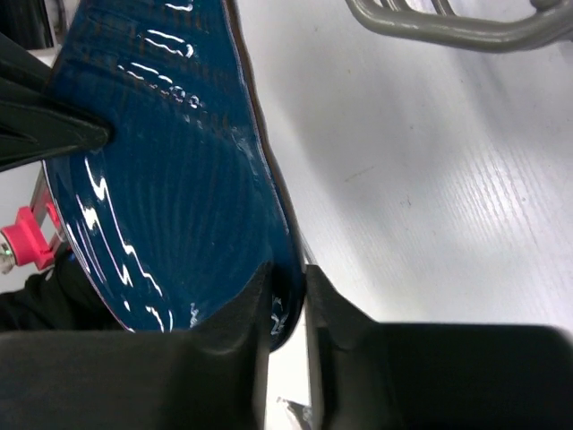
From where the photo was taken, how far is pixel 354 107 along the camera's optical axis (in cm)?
26.2

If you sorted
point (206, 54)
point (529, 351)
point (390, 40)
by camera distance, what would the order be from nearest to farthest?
point (529, 351), point (206, 54), point (390, 40)

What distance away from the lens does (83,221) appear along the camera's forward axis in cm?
19.4

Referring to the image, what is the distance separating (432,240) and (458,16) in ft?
0.476

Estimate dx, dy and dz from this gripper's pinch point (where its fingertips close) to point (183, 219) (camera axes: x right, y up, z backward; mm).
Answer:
(-49, 22, -18)

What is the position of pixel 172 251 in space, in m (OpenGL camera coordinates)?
(-0.059, -0.017, -0.175)

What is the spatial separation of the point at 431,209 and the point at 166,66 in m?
0.194

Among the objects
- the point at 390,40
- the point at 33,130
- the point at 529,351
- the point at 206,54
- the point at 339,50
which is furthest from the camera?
the point at 339,50

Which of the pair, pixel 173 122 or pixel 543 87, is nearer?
pixel 173 122

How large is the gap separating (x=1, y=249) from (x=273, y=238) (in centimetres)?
103.9

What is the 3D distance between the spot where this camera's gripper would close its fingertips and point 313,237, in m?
0.189

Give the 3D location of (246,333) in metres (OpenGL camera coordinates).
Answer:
(-0.010, -0.025, -0.076)

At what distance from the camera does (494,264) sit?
23.6cm

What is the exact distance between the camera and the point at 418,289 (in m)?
0.281

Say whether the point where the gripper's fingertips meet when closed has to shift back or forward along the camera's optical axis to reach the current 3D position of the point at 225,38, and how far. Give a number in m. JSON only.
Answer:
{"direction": "back", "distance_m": 0.020}

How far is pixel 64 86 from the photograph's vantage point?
6.42 inches

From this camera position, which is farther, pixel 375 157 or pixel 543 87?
pixel 375 157

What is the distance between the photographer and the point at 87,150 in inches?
7.00

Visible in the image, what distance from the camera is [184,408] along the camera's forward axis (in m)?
0.038

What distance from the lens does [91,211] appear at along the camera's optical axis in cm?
19.0

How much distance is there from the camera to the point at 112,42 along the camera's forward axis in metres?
0.147

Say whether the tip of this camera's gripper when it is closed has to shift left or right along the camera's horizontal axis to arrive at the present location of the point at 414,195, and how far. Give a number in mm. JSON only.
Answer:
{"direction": "right", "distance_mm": 92}

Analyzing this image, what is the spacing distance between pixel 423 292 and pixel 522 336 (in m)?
0.263

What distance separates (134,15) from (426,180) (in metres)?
0.198

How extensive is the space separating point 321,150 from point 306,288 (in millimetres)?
192

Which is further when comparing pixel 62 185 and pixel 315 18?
pixel 315 18

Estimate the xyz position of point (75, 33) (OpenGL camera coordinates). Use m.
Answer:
(-0.093, 0.079, -0.151)
